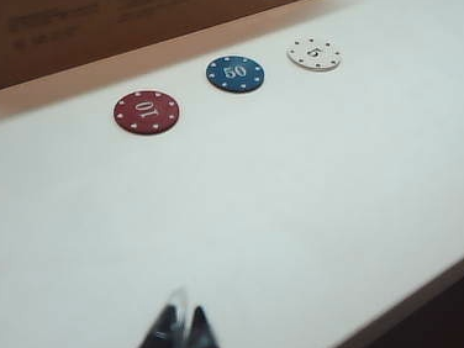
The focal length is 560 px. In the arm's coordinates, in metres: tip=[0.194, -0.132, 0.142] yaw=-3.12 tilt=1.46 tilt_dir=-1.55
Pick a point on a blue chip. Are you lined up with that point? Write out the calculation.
Blue chip: pixel (236, 73)
Where the gripper would land, going straight down: below the picture
Offset right in the picture ~ 0.008 m
Offset up in the picture ~ 0.261 m
Picture right, in the arm's axes = (cos(yaw), sin(yaw)) = (cos(-3.12), sin(-3.12)) = (-1.000, -0.022)
Picture up, in the arm's axes = (-sin(yaw), cos(yaw)) = (0.022, -1.000)
Move = offset right * picture right + offset up * picture up = 0.008 * (-1.000, -0.022) + 0.261 * (0.022, -1.000) = (-0.002, -0.261) m
Target = tip + move = (0.194, -0.132) + (-0.002, -0.261) = (0.192, -0.393) m
Length of the move = sqrt((-0.002)**2 + (-0.261)**2) = 0.261 m
Lined up (within 0.02 m)? 0.261 >= 0.02, so no
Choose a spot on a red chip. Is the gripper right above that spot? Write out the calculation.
Red chip: pixel (147, 112)
Where the gripper would land, going straight down: below the picture
Offset right in the picture ~ -0.044 m
Offset up in the picture ~ 0.213 m
Picture right, in the arm's axes = (cos(yaw), sin(yaw)) = (cos(-3.12), sin(-3.12)) = (-1.000, -0.022)
Picture up, in the arm's axes = (-sin(yaw), cos(yaw)) = (0.022, -1.000)
Move = offset right * picture right + offset up * picture up = -0.044 * (-1.000, -0.022) + 0.213 * (0.022, -1.000) = (0.049, -0.212) m
Target = tip + move = (0.194, -0.132) + (0.049, -0.212) = (0.243, -0.344) m
Length of the move = sqrt(0.049**2 + (-0.212)**2) = 0.218 m
Lined up (within 0.02 m)? 0.218 >= 0.02, so no
